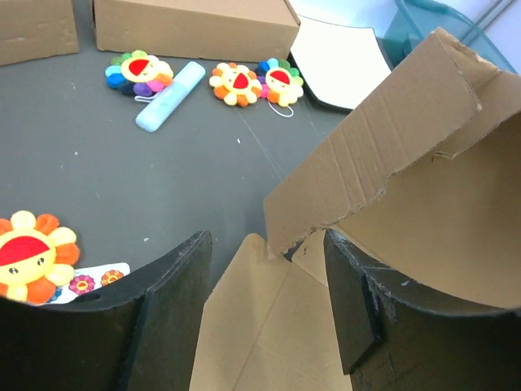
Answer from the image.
### How much is the width of the orange flower toy located at (x=236, y=85) in mm? Number only.
67

### At what distance from the camera does the orange flower toy located at (x=236, y=85) appear in mm? Number only.
395

### Would the rainbow flower toy located at (x=136, y=73) go between two walls 100mm apart? (Y/N)
Y.

### How far is the paper box located at (x=236, y=30) from where the picture was taken in mm? Number only.
407

